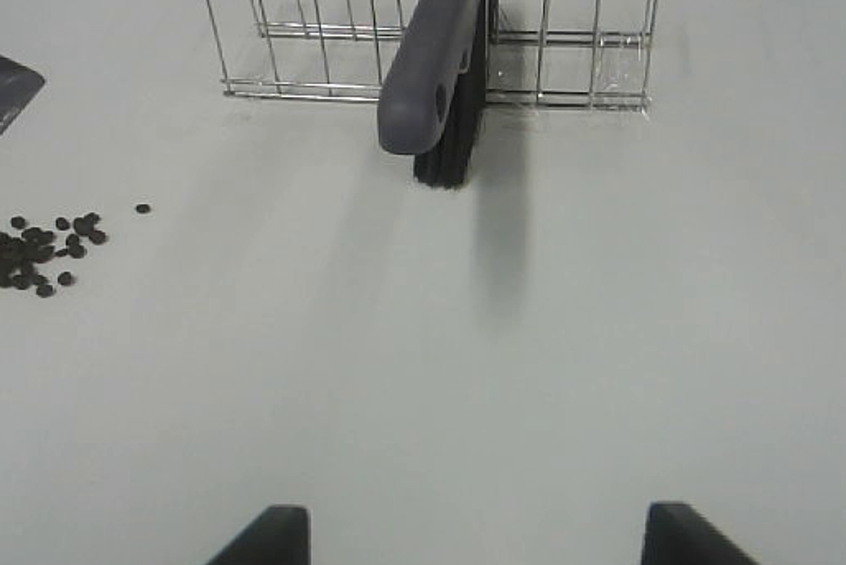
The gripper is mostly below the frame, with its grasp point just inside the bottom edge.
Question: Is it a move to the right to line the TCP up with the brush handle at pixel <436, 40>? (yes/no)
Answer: No

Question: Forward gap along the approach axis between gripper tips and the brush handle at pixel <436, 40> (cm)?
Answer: Around 29.7 centimetres

